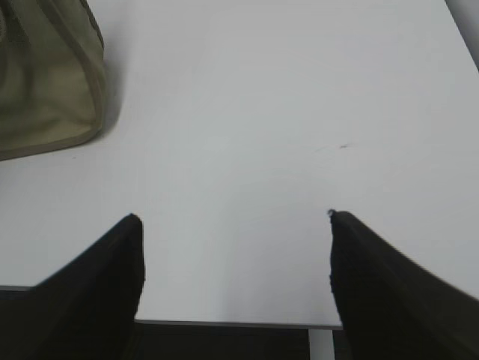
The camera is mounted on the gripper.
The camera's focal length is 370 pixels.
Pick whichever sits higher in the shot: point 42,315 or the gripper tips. the gripper tips
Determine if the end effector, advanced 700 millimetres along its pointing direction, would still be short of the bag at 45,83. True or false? false
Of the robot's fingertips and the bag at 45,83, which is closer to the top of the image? the bag at 45,83
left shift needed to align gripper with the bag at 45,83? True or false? true
